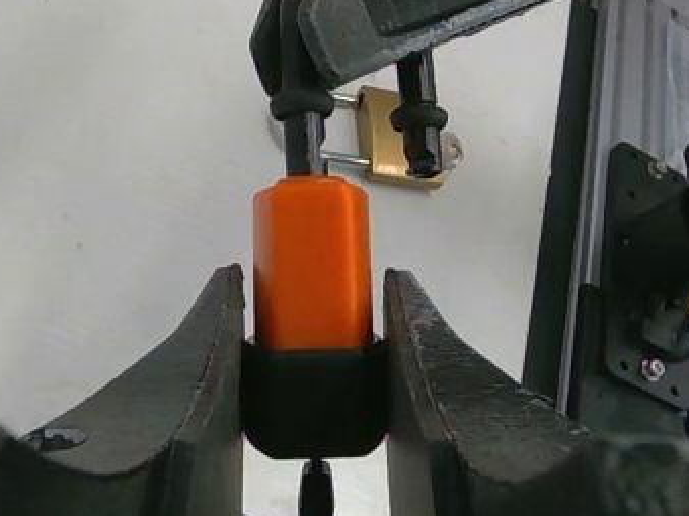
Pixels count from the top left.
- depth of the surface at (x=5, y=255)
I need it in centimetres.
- 37.2 centimetres from the camera.
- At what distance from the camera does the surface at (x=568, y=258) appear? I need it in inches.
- Estimated at 21.3 inches.
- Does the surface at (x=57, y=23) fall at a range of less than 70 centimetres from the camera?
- yes
